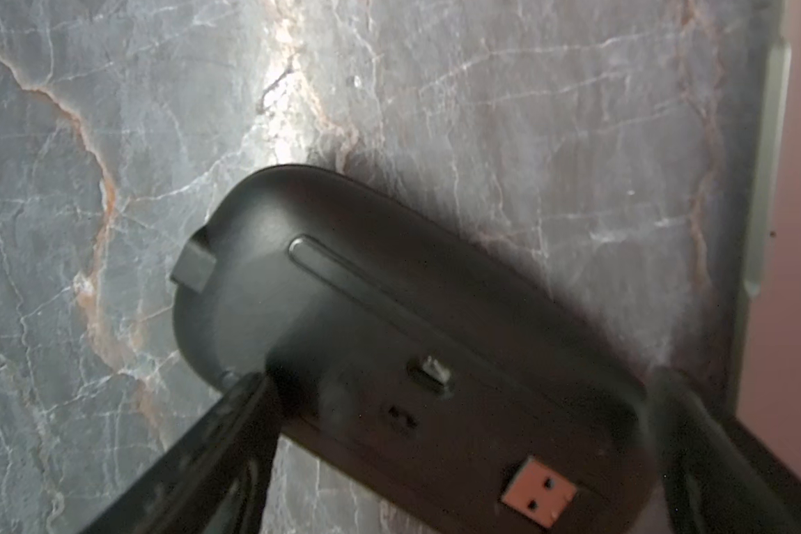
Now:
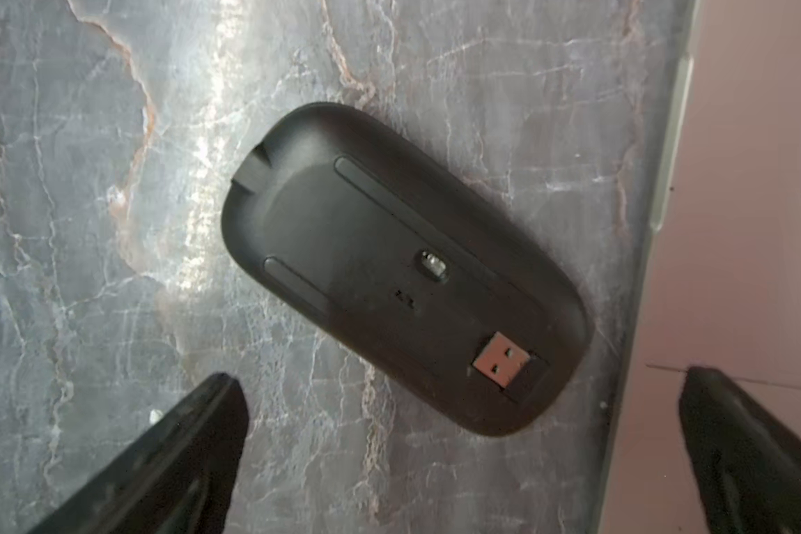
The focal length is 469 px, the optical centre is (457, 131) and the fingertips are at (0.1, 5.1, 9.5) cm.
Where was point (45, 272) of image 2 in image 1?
[22, 373]
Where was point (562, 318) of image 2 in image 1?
[617, 437]
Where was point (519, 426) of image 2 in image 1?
out of view
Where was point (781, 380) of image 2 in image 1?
out of view
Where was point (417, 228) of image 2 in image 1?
[405, 326]
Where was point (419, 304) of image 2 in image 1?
[421, 424]
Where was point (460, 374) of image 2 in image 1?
[486, 512]
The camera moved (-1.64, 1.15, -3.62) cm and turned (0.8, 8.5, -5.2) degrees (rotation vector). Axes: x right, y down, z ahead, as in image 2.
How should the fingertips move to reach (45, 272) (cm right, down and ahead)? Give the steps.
Same point in image 1: (22, 373)
Lens distortion: small
With the camera's turn undone = (22, 373) rotated by (-0.8, -8.5, 5.2) degrees = (-160, 374)
Disparity in x = -160 - 45 = -205 px
Pixels from centre = -160 - 457 = -617 px
Depth = (focal length · move right - pixels from centre · move ahead) / disparity = (469 · (-1.64) - (-617) · (-3.62)) / (-205) = (-769.16 - 2233.54) / (-205) = -3002.7 / (-205) = 14.6 cm
Right of the camera ≈ -12.9 cm
Down from the camera ≈ 4.1 cm
Offset = (right, down, depth) - fingertips = (-12.9, 4.1, 14.6) - (0.1, 5.1, 9.5) = (-13.0, -1.0, 5.1) cm
Would the fingertips close on that exact spot? no
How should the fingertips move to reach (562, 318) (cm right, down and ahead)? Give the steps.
Same point in image 1: (617, 437)
Lens distortion: small
With the camera's turn undone = (617, 437) rotated by (-0.8, -8.5, 5.2) degrees = (516, 446)
Disparity in y = 446 - 318 = 128 px
Pixels from centre = 446 - 131 = 315 px
Depth = (focal length · move down - pixels from centre · move ahead) / disparity = (469 · 1.15 - 315 · (-3.62)) / 128 = (539.35 - (-1140.3)) / 128 = 1679.65 / 128 = 13.1 cm
Right of the camera ≈ 2.9 cm
Down from the camera ≈ 4.9 cm
Offset = (right, down, depth) - fingertips = (2.9, 4.9, 13.1) - (0.1, 5.1, 9.5) = (2.8, -0.2, 3.6) cm
Would the fingertips close on that exact spot? no
